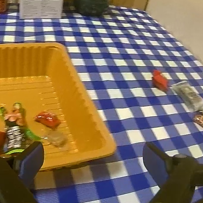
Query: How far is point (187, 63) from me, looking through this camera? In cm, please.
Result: Estimated at 63.0 centimetres.
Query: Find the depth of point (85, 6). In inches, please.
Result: About 26.9 inches from the camera.
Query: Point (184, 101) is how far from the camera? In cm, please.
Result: 48.1 centimetres.
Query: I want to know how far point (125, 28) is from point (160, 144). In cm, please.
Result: 45.6 centimetres
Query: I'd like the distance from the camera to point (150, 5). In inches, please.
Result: Estimated at 34.2 inches.
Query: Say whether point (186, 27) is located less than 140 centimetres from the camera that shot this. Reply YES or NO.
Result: YES.
